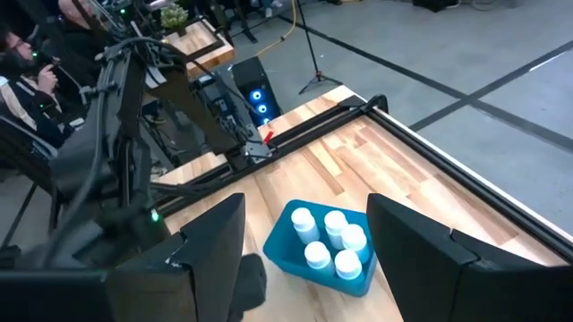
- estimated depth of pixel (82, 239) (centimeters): 21.1
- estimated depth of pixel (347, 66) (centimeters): 290.1
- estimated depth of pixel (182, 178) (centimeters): 85.6
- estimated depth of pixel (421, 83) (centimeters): 231.4
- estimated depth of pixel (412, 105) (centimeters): 215.2
